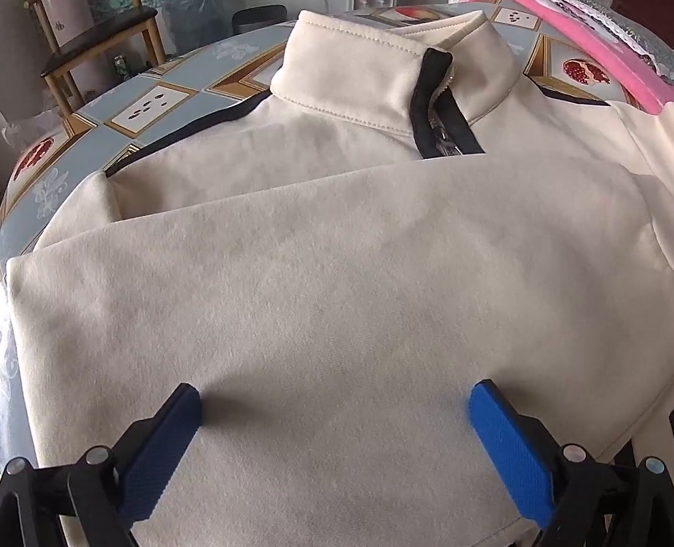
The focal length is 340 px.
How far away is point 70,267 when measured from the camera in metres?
0.123

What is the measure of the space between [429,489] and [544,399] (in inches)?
2.18

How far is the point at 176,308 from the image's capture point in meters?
0.126

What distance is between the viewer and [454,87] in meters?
0.179

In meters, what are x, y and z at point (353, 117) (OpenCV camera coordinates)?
(0.009, -0.090, 0.178)

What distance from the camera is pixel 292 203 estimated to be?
149 millimetres

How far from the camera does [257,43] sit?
27.5 cm

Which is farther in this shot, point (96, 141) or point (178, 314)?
point (96, 141)

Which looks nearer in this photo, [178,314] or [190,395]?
[190,395]

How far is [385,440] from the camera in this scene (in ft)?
0.325

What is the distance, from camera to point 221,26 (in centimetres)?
113.2

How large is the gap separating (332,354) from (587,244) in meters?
0.137

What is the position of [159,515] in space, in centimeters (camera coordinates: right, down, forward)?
(-6.3, 8.3, 8.2)

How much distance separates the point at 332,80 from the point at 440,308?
0.141 meters

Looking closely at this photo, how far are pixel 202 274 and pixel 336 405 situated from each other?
7.8 centimetres

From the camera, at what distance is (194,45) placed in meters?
1.155

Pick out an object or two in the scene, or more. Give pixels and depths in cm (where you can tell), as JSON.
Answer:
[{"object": "wooden chair", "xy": [99, 30]}, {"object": "cream zip-up jacket", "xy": [350, 128], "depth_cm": 17.8}, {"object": "pink blanket", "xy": [607, 41]}, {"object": "patterned table", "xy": [154, 104], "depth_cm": 22.9}]

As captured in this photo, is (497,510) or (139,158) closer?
(497,510)
